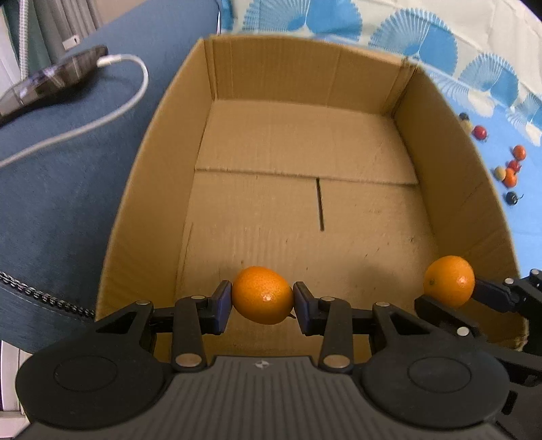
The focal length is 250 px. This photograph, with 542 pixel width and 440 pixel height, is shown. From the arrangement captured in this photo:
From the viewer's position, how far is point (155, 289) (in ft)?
0.552

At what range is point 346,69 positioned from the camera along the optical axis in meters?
0.263

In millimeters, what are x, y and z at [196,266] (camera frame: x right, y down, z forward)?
(-61, 37, 219)

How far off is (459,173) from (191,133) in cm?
28.0

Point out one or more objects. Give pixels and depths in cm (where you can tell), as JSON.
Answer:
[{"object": "phone", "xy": [54, 78]}, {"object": "open cardboard box", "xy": [298, 78], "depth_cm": 28.6}, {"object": "white cable", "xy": [129, 102]}]

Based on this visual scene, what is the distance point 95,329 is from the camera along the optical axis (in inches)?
2.62

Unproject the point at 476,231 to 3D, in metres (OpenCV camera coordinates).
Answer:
(0.193, 0.005, 0.168)

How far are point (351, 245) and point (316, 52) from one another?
23.1 cm

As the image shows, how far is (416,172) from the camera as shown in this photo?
271 mm

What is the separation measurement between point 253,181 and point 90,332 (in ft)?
0.725

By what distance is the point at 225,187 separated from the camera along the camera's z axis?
0.844 ft

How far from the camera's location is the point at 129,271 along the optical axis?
0.443 ft

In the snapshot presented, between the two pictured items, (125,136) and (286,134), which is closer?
(125,136)

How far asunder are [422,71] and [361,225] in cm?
22.2

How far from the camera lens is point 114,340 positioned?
6.2 centimetres

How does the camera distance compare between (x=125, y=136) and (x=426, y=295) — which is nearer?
(x=426, y=295)

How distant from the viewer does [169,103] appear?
0.180m
